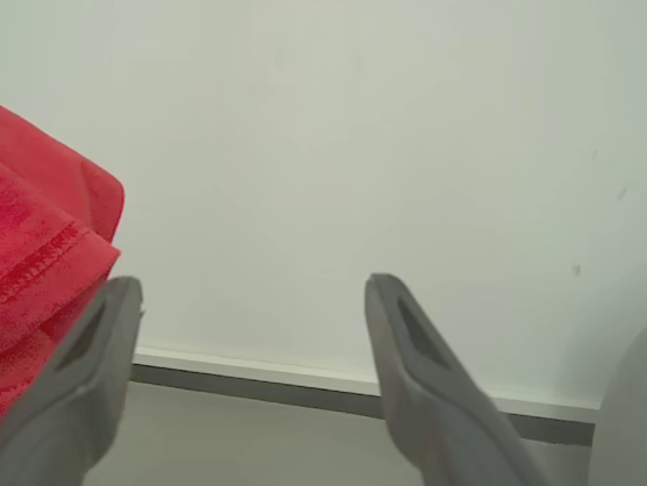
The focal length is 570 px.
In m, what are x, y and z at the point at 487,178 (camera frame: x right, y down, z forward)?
(0.172, -0.068, 0.622)

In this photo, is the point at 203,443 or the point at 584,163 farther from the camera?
the point at 203,443

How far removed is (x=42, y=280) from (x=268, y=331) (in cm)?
62.6

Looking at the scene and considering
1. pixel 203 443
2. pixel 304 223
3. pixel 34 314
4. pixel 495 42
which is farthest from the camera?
pixel 203 443

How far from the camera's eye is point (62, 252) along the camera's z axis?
17.2cm

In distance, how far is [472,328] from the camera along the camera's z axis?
702 millimetres

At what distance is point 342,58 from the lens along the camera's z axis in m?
0.606

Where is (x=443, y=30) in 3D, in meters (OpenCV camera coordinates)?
(0.115, -0.204, 0.573)

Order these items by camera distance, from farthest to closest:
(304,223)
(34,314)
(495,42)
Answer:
1. (304,223)
2. (495,42)
3. (34,314)

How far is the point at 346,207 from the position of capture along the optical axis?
675 mm

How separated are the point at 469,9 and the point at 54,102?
1.655ft

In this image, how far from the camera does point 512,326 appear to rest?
0.688 metres

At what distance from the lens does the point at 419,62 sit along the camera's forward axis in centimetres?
59.0

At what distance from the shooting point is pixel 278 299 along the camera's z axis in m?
0.757

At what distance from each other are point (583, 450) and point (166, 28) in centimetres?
70.4

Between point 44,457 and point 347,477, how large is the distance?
27.71 inches

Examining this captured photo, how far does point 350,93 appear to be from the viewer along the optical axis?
619 mm

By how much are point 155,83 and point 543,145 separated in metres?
0.432

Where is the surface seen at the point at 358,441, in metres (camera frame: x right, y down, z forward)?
(0.049, 0.268, 0.771)

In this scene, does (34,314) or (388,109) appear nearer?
(34,314)

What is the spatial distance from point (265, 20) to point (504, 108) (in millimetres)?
260

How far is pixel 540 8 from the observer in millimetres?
545
